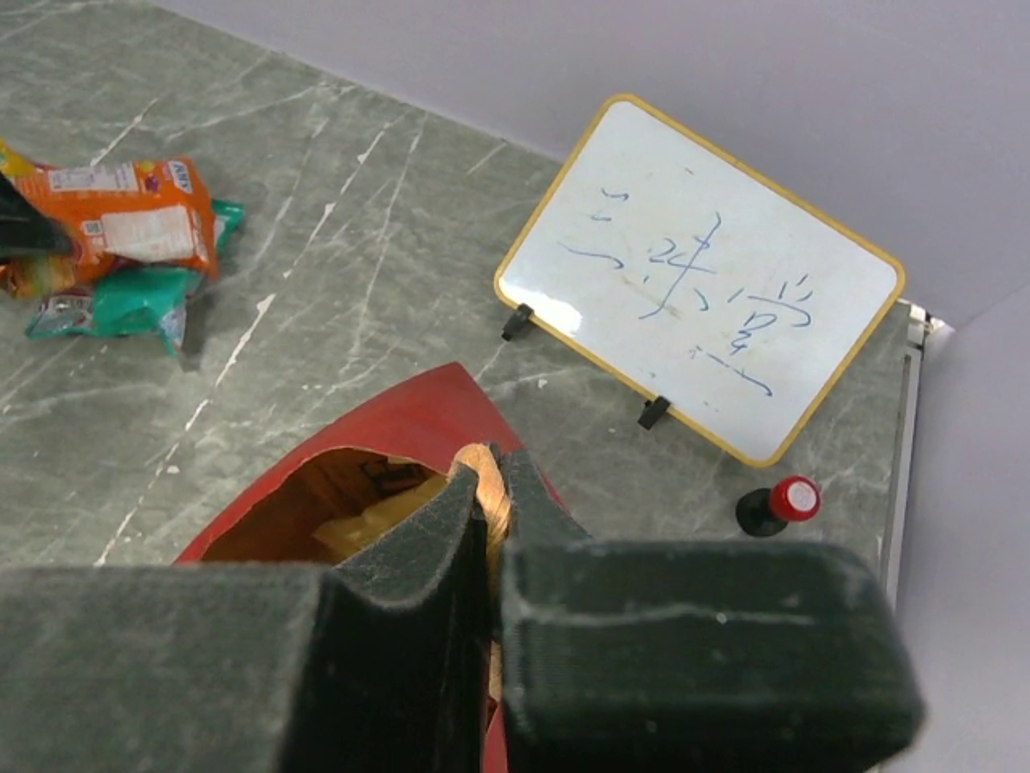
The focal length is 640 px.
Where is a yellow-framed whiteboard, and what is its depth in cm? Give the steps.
Location: (700, 282)
Edges: (543, 198), (834, 383)
Apparent span = sqrt((834 - 543)^2 + (383 - 198)^2) = 345 px
True span ≈ 29.9 cm
Depth = focal length * true span / apparent span = 640 * 29.9 / 345 = 55.5 cm
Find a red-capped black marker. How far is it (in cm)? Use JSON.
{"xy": [781, 503], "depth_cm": 49.6}
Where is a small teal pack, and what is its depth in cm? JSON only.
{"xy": [113, 303], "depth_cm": 50.7}
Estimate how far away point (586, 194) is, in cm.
55.7
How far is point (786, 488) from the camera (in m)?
0.49
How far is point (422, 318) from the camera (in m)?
0.59
